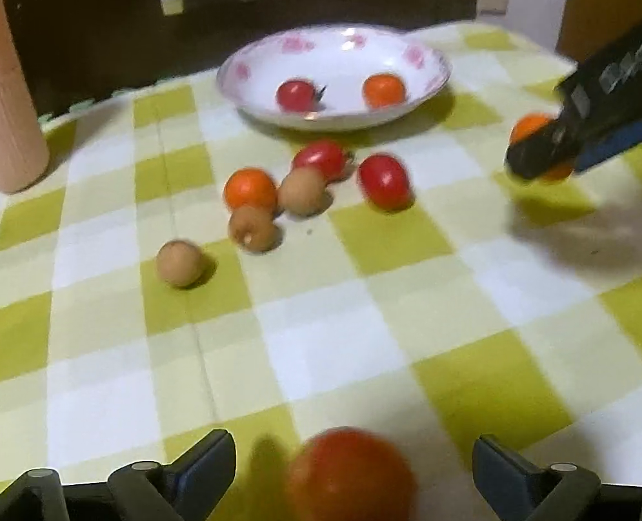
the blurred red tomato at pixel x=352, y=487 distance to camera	11.4 centimeters.
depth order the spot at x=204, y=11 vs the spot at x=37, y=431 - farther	The spot at x=204, y=11.
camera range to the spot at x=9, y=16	34.9 centimeters.
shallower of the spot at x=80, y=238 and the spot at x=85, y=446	The spot at x=85, y=446.
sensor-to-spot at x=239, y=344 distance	22.3 centimeters.
